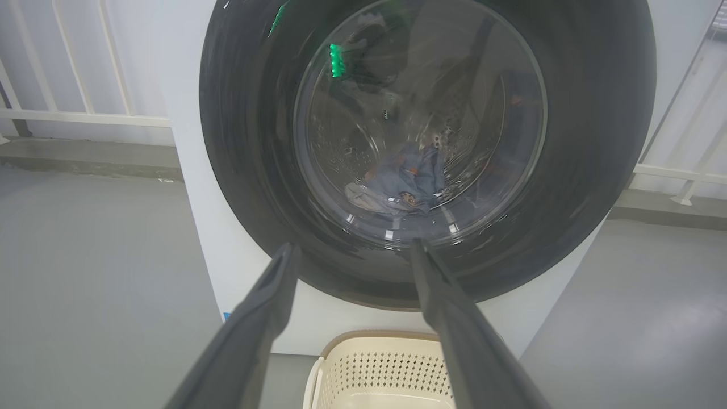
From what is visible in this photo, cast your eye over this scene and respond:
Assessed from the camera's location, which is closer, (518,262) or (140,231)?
(518,262)

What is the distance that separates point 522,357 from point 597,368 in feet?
0.56

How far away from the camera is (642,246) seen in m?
1.08

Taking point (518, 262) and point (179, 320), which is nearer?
point (518, 262)

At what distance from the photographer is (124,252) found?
0.80m

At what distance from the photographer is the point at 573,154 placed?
0.30 meters

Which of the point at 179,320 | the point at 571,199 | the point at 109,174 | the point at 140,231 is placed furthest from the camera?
the point at 109,174

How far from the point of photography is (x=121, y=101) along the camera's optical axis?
41.40 inches

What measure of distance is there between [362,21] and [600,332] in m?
0.88

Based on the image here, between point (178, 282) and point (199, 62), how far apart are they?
0.63 m

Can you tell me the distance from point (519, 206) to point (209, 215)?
42.1cm

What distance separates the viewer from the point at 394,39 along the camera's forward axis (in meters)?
0.29

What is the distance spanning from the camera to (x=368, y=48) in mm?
303

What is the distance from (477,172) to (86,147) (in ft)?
5.29

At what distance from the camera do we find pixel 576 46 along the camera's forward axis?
10.03 inches

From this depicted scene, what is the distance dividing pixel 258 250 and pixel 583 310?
0.86m

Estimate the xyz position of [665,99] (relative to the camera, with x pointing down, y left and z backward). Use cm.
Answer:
(-13.9, -35.0, -30.4)

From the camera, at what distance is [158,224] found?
3.036 ft

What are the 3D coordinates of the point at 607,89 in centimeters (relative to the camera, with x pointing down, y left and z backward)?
(-12.9, -24.0, -26.5)

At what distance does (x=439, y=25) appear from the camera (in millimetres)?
279

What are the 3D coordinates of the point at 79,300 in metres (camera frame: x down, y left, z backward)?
(0.199, 0.698, -0.639)

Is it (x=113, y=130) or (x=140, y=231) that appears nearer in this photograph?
(x=140, y=231)

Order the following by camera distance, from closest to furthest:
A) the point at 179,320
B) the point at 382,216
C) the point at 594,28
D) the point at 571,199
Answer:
the point at 594,28, the point at 571,199, the point at 382,216, the point at 179,320
